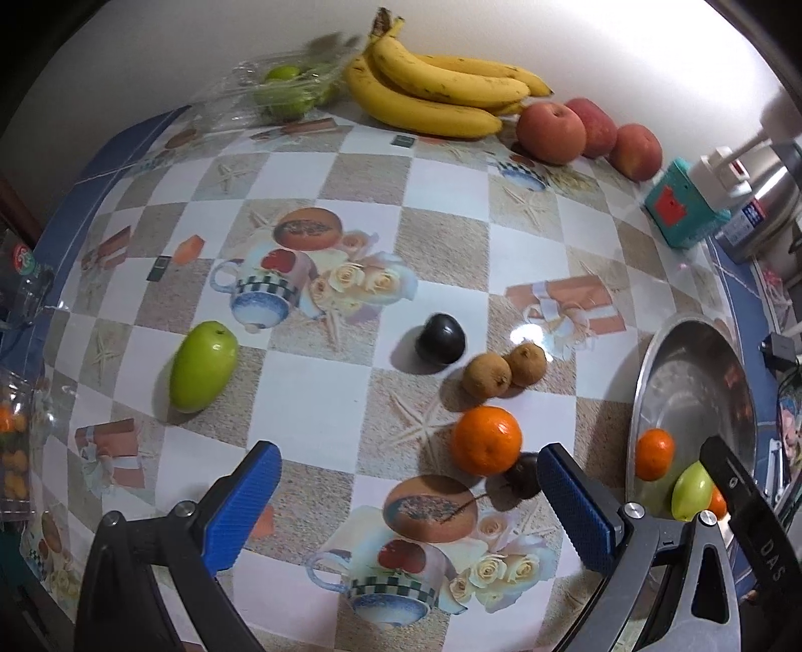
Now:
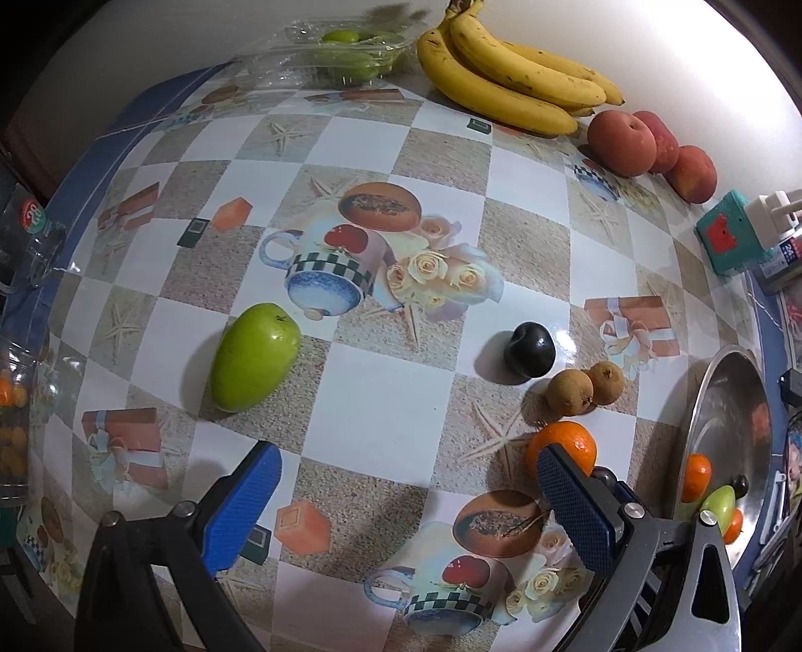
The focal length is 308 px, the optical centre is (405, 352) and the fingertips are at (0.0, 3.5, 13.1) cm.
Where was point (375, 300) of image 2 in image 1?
[301, 311]
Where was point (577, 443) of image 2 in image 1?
[501, 427]
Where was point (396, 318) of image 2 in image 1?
[319, 324]
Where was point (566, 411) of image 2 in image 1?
[480, 393]
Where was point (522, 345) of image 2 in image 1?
[429, 335]
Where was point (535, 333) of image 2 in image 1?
[441, 323]
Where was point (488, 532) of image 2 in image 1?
[419, 517]
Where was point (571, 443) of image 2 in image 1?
[495, 427]
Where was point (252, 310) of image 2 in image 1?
[198, 327]
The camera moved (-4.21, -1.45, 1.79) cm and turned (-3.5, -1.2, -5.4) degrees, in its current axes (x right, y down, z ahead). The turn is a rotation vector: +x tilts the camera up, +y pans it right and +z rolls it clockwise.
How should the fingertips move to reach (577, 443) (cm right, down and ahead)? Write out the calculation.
Match in image 1: (501, 427)
Lens distortion: too large to triangulate
Estimated depth ≈ 12.6 cm
Right of the camera ≈ 8.2 cm
Down from the camera ≈ 4.3 cm
From the fingertips = (right, down, depth) - fingertips = (8.2, 4.3, 12.6) - (0.0, 3.5, 13.1) = (8.2, 0.8, -0.5) cm
Would the fingertips close on that exact spot? no
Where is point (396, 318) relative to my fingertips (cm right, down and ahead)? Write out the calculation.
Match in image 1: (319, 324)
Lens distortion: small
Without the rotation = (319, 324) rotated by (3.5, 1.2, 5.4) degrees = (329, 297)
Parallax in x = 329 - 396 = -67 px
Pixels from centre = 329 - 405 = -76 px
Depth = (focal length × move right - pixels from centre × move ahead) / parallax = (308 × (-4.21) - (-76) × 1.79) / (-67) = (-1296.68 - (-136.04)) / (-67) = -1160.64 / (-67) = 17.3 cm
Right of the camera = (x - centre x) × depth / focal length = (396 - 405) × 17.3 / 308 = -0.5 cm
Down from the camera = (y - centre y) × depth / focal length = (318 - 352) × 17.3 / 308 = -1.9 cm
From the fingertips = (right, down, depth) - fingertips = (-0.5, -1.9, 17.3) - (0.0, 3.5, 13.1) = (-0.5, -5.4, 4.2) cm
Would the fingertips close on that exact spot? no
